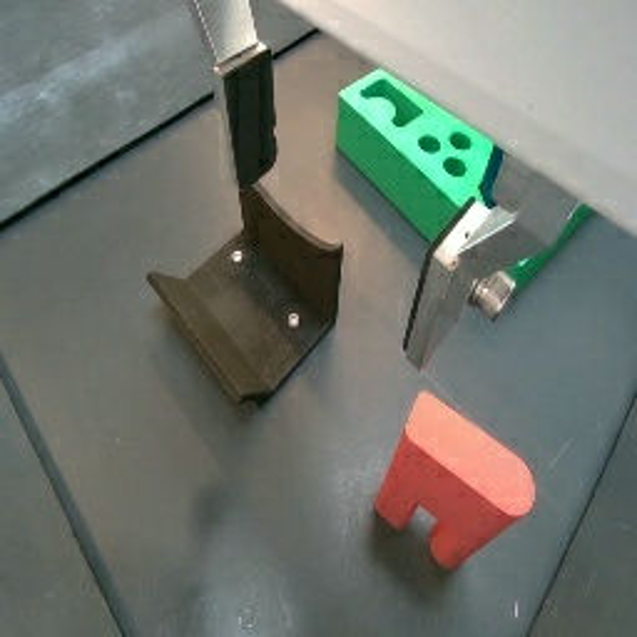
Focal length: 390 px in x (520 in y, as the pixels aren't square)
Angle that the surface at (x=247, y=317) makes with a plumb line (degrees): 90°
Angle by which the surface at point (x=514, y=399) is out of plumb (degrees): 90°
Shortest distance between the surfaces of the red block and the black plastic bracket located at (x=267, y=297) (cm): 9.5 cm
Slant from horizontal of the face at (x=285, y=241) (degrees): 89°
